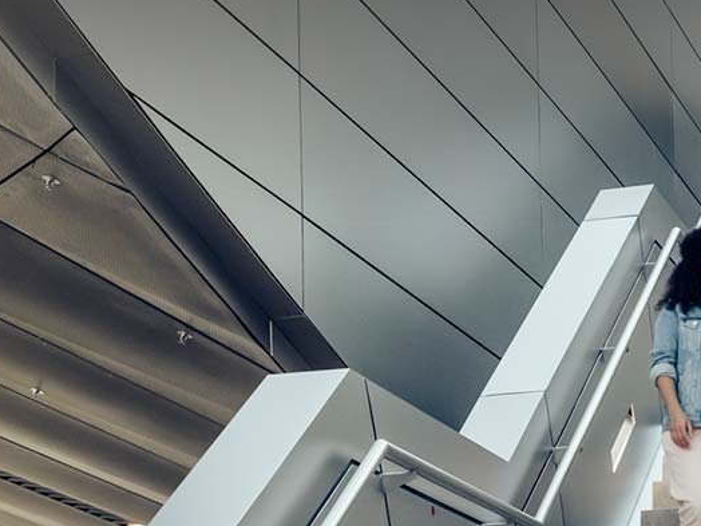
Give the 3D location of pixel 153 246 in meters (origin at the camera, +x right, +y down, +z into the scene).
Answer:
(-0.76, -0.06, 7.05)

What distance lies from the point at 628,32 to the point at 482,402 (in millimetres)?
5677

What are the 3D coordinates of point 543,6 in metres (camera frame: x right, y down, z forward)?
(1.12, -1.49, 10.25)

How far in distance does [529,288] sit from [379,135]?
2009 mm

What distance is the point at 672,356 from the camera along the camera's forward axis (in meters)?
6.81

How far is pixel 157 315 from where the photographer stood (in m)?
8.20

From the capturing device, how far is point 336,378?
512 centimetres

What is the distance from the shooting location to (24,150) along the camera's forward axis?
6439mm

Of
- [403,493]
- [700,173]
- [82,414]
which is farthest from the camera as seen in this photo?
[700,173]

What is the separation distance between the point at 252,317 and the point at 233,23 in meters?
1.25

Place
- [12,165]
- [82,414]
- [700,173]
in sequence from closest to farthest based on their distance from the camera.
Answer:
[12,165]
[82,414]
[700,173]

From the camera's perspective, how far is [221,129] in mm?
6557

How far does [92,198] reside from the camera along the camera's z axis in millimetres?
6752

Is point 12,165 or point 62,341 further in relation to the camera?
point 62,341

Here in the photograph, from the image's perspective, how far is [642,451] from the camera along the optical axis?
8377mm

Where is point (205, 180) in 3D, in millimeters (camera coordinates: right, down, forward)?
(-508, -293, 6400)

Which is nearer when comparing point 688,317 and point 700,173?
point 688,317

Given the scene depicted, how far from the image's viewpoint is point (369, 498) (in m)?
5.24

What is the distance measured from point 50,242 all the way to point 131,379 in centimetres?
229

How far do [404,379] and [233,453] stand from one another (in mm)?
3159

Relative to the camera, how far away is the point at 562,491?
276 inches

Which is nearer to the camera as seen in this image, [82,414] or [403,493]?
[403,493]

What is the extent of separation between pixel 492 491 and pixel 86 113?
75.5 inches
